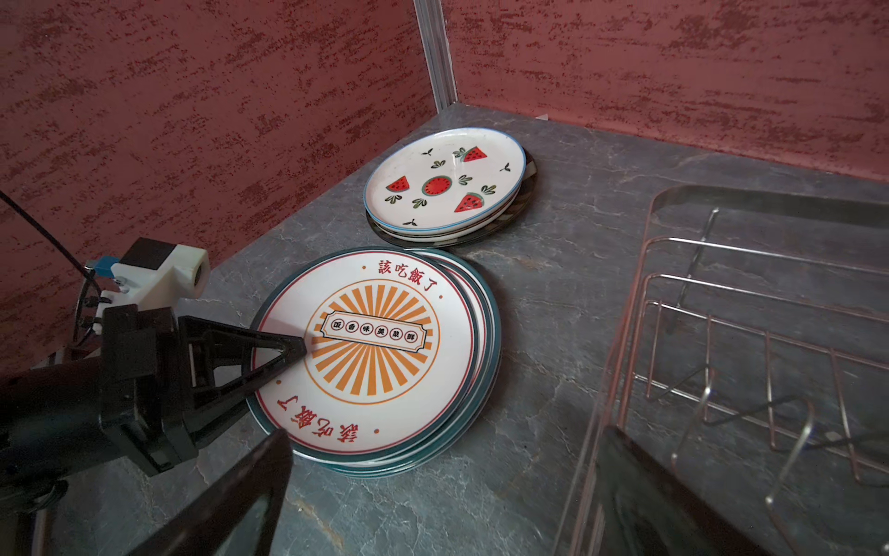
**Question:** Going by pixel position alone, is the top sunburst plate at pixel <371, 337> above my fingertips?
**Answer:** Yes.

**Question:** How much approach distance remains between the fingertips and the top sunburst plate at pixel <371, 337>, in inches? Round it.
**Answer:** Still 6 in.

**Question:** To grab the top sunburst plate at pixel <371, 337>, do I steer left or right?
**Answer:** Left.

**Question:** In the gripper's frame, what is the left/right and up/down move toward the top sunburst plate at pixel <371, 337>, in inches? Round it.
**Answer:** It's 2 in to the left and 3 in down in the gripper's frame.

